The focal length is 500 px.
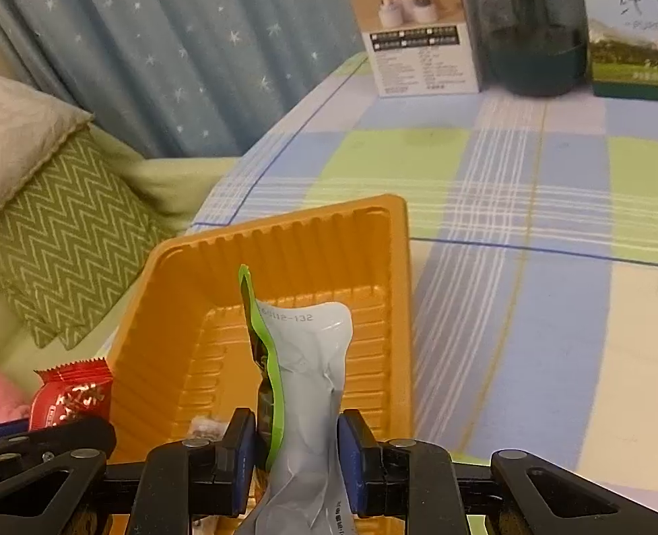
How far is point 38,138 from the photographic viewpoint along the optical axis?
0.958 metres

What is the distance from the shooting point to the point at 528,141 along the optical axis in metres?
0.473

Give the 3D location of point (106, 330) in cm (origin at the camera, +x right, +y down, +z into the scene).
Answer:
(-48.7, 13.4, 102.3)

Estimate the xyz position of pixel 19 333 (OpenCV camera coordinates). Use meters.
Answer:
(-0.770, 0.155, 1.082)

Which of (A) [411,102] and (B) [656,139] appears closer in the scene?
(B) [656,139]

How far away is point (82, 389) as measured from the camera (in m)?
0.190

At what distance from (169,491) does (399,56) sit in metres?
0.602

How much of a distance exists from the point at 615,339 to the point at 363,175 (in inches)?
11.94

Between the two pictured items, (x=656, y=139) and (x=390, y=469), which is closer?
(x=390, y=469)

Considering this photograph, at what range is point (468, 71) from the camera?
56.1 cm

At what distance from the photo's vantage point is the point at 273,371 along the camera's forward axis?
0.137m

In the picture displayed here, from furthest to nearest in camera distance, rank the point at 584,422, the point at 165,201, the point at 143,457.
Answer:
the point at 165,201 → the point at 143,457 → the point at 584,422

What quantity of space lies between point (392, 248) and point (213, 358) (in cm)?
17.1

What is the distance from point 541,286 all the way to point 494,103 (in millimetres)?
290

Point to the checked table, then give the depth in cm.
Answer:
(534, 253), 37.1 cm

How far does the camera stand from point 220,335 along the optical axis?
409 mm

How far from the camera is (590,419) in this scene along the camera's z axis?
0.263m

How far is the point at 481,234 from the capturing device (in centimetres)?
40.3
